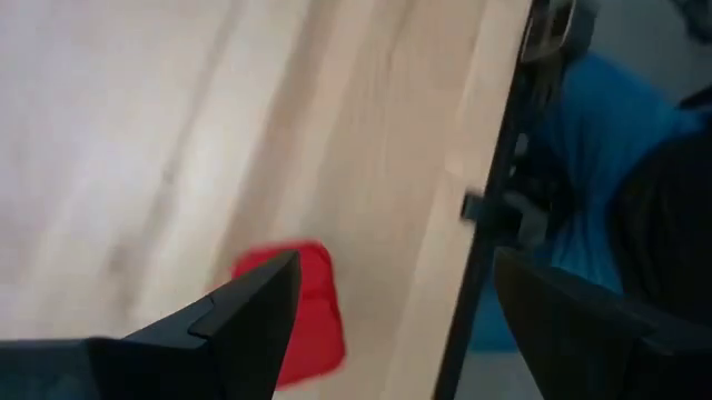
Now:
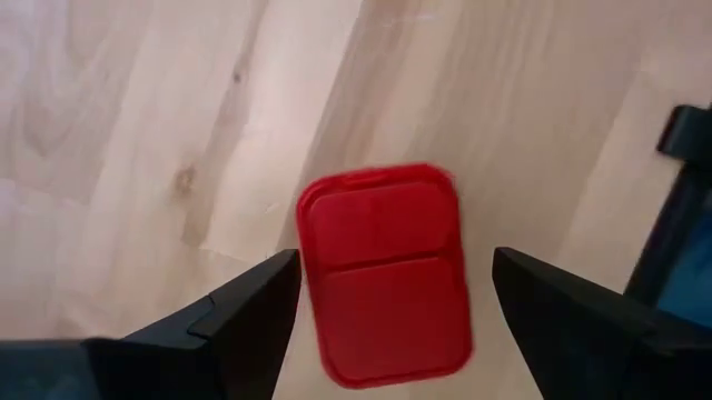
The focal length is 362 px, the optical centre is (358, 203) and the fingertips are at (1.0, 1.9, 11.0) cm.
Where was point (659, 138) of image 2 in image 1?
[460, 208]
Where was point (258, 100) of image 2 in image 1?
[188, 192]
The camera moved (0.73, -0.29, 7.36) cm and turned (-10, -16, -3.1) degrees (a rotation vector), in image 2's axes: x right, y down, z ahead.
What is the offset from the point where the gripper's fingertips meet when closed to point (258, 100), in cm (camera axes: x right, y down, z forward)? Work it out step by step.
Match in image 1: (188, 192)
Lens distortion: small
Corrected for the turn = (188, 192) rotated by (10, 16, 3.1) degrees = (300, 125)
Disparity in x = 300 − 258 = 42 px
Pixels from centre = 300 − 358 = -58 px
Depth = (focal length × move right − pixels from centre × move ahead) ÷ disparity = (362 × 0.73 − (-58) × 7.36) ÷ 42 = (264.26 − (-426.88)) ÷ 42 = 691.14 ÷ 42 = 16.5 cm
Right of the camera = (x − centre x) × depth ÷ focal length = (258 − 358) × 16.5 ÷ 362 = -4.6 cm
Down from the camera = (y − centre y) × depth ÷ focal length = (100 − 203) × 16.5 ÷ 362 = -4.7 cm
From the fingertips = (right, down, depth) − fingertips = (-4.6, -4.7, 16.5) − (1.0, 1.9, 11.0) = (-5.6, -6.6, 5.5) cm
Between the fingers? no
